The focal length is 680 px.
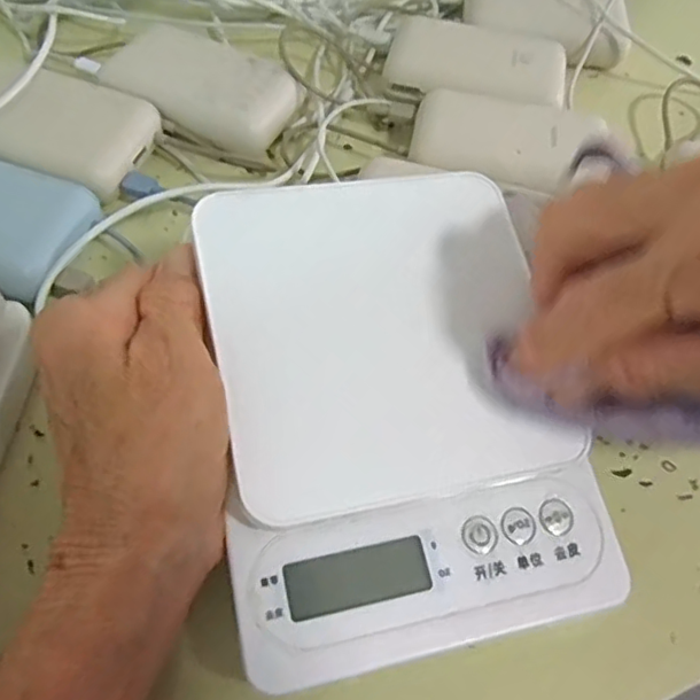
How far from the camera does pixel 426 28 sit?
40.4 centimetres

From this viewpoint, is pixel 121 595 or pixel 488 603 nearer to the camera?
pixel 121 595

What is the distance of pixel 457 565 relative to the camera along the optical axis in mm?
227

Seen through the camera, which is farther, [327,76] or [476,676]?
[327,76]

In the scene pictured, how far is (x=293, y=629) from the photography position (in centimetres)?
21.0

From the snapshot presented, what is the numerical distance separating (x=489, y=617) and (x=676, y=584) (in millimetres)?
83

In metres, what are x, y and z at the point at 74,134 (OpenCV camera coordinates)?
(-0.138, -0.108, 0.338)

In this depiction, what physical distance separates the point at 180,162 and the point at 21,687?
0.267 meters

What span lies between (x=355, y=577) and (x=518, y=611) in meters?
0.056

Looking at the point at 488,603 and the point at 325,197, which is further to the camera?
the point at 325,197

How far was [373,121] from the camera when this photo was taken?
386 mm

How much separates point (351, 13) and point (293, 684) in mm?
403

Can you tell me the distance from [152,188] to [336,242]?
0.128 m

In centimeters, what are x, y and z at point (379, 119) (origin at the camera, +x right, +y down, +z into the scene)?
(1.7, -13.1, 38.5)

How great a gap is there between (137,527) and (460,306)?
0.136 meters

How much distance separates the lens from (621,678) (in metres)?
0.236

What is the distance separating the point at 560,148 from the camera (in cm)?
34.6

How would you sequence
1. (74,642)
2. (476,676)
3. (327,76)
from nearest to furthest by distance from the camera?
1. (74,642)
2. (476,676)
3. (327,76)

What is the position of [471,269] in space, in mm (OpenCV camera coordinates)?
(47, -31, 260)

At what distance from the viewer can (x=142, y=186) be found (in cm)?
33.3

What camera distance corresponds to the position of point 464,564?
228 mm

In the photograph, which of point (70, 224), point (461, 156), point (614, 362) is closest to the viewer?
point (614, 362)

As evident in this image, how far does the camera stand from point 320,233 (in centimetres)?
25.2
